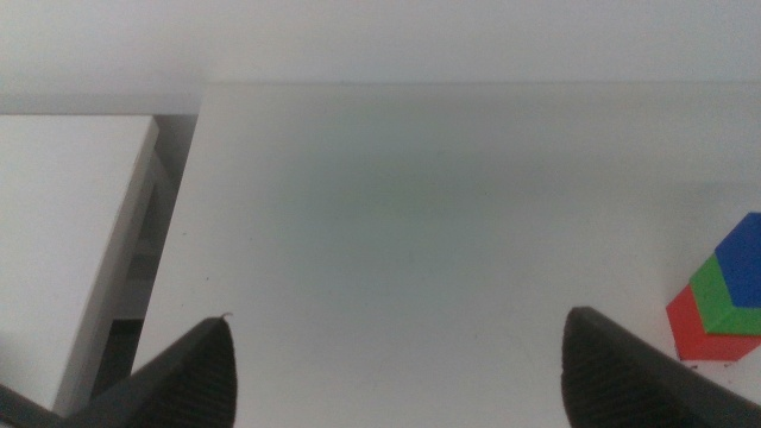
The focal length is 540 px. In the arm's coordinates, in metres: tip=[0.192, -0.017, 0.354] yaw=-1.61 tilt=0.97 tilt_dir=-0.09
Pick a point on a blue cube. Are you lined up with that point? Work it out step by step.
Blue cube: at (739, 250)
Where the gripper would land if lowered straight down: below the picture
Error right in the picture ≈ 0.271 m
Error up in the picture ≈ 0.156 m
Picture right, in the arm's axes = (cos(yaw), sin(yaw)) = (cos(-1.61), sin(-1.61)) = (-0.039, -0.999)
Picture up, in the arm's axes = (-sin(yaw), cos(yaw)) = (0.999, -0.039)
Move = error right * picture right + error up * picture up = 0.271 * (-0.039, -0.999) + 0.156 * (0.999, -0.039) = (0.145, -0.277) m
New position = tip + move = (0.192, -0.017) + (0.145, -0.277) = (0.337, -0.294) m
Length of the move = sqrt(0.145^2 + (-0.277)^2) = 0.313 m
Lined up (within 0.02 m)? 0.313 >= 0.02, so no
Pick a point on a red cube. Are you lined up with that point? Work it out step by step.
Red cube: at (704, 346)
Where the gripper would land if lowered straight down: below the picture
Error right in the picture ≈ 0.284 m
Error up in the picture ≈ 0.119 m
Picture right, in the arm's axes = (cos(yaw), sin(yaw)) = (cos(-1.61), sin(-1.61)) = (-0.039, -0.999)
Picture up, in the arm's axes = (-sin(yaw), cos(yaw)) = (0.999, -0.039)
Move = error right * picture right + error up * picture up = 0.284 * (-0.039, -0.999) + 0.119 * (0.999, -0.039) = (0.108, -0.288) m
New position = tip + move = (0.192, -0.017) + (0.108, -0.288) = (0.300, -0.305) m
Length of the move = sqrt(0.108^2 + (-0.288)^2) = 0.308 m
Lined up (within 0.02 m)? 0.308 >= 0.02, so no
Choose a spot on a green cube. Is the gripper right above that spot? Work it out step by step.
Green cube: at (728, 320)
Where the gripper would land if lowered straight down: below the picture
Error right in the picture ≈ 0.278 m
Error up in the picture ≈ 0.123 m
Picture right, in the arm's axes = (cos(yaw), sin(yaw)) = (cos(-1.61), sin(-1.61)) = (-0.039, -0.999)
Picture up, in the arm's axes = (-sin(yaw), cos(yaw)) = (0.999, -0.039)
Move = error right * picture right + error up * picture up = 0.278 * (-0.039, -0.999) + 0.123 * (0.999, -0.039) = (0.112, -0.283) m
New position = tip + move = (0.192, -0.017) + (0.112, -0.283) = (0.304, -0.300) m
Length of the move = sqrt(0.112^2 + (-0.283)^2) = 0.304 m
Lined up (within 0.02 m)? 0.304 >= 0.02, so no
